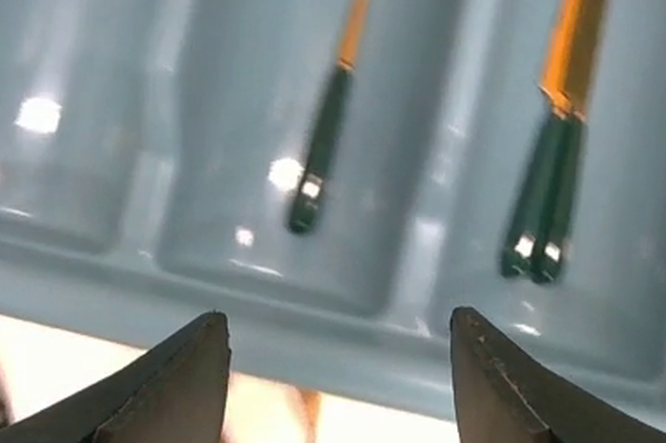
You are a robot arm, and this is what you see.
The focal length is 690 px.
Sideways move to line up with the gold-bladed knife at column 536, row 244, please. A rough figure will do.
Answer: 4 in to the right
Horizontally speaking, is the dark green handle at column 308, row 200 right of the tool tip? Yes or no?
Answer: No
teleop check: sideways distance from claw to the thin dark handle at column 539, row 179? A rough figure will do.
Answer: 4 in to the right
Along the gripper's pointing direction, how far is the fingertip plane from the gold-bladed knife at column 536, row 244? A rough figure will do.
Answer: Around 5 in
